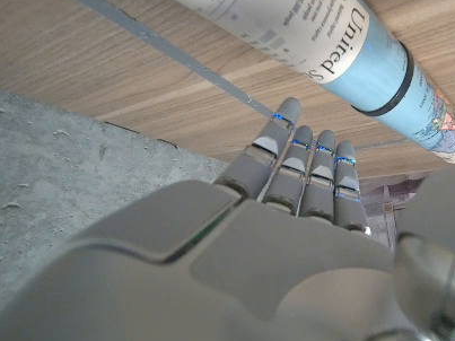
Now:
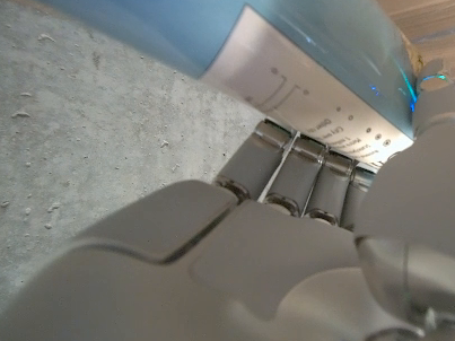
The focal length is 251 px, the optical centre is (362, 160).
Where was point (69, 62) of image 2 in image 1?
[76, 154]
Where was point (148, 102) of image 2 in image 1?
[142, 189]
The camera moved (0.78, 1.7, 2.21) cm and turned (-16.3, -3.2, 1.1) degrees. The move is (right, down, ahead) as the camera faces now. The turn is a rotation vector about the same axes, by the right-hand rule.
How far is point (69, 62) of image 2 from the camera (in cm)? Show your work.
Match in image 1: (76, 154)
Lens distortion: small, but non-square pixels can throw off triangulation
Depth ≈ 31.4 cm
